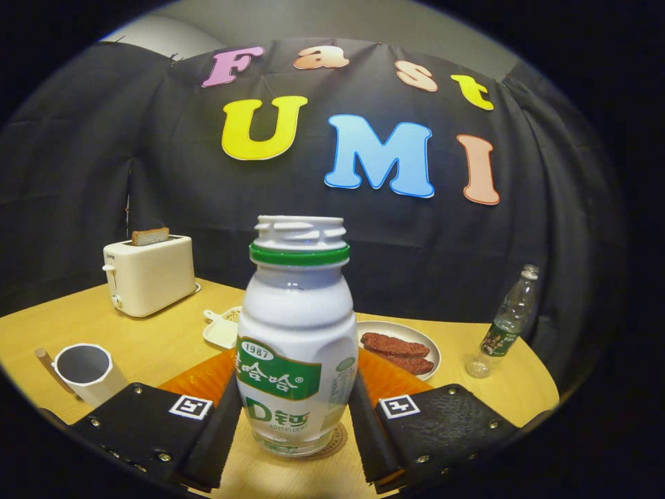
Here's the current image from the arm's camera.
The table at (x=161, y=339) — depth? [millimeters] 279 mm
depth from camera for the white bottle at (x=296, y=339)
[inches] 3.0 in
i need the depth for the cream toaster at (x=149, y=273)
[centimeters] 34.3 cm
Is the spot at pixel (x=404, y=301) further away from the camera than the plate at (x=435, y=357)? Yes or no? yes
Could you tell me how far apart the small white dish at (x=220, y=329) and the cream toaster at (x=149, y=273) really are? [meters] 0.200 m
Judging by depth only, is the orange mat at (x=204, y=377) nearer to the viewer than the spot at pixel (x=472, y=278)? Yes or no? yes
